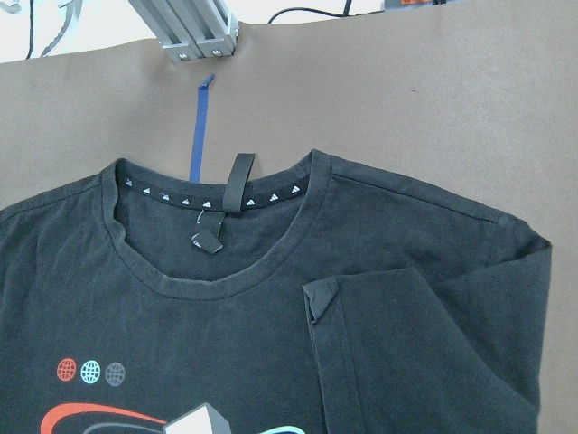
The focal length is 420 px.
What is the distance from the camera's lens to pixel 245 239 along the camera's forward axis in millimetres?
336

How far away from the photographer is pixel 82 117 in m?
0.412

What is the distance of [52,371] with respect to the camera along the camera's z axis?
34.3 cm

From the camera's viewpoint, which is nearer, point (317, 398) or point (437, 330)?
point (437, 330)

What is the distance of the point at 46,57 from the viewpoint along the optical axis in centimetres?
44.3

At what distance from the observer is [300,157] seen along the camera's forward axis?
34.9 centimetres

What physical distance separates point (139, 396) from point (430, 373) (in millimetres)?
217

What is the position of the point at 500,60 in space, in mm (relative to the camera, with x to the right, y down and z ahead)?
(168, -124, 333)

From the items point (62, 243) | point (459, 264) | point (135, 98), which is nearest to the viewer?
point (459, 264)

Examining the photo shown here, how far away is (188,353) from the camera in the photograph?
1.061 feet

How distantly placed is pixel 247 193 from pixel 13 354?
240mm

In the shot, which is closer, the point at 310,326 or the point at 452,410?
the point at 452,410

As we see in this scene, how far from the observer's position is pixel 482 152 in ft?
1.038

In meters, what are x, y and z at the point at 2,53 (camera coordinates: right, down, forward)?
(-0.428, -0.240, 0.616)

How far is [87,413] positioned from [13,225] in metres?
0.186

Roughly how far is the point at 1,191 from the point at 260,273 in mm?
284

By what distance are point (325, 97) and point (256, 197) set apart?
105 mm

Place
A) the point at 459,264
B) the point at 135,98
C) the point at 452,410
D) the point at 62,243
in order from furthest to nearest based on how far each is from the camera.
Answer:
the point at 135,98 > the point at 62,243 > the point at 459,264 > the point at 452,410

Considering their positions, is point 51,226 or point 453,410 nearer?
point 453,410

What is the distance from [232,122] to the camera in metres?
0.372

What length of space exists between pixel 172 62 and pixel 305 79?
13.3cm

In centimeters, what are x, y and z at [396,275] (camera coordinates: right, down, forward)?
(7.4, 4.1, 29.0)

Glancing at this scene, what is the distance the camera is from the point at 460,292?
282 millimetres
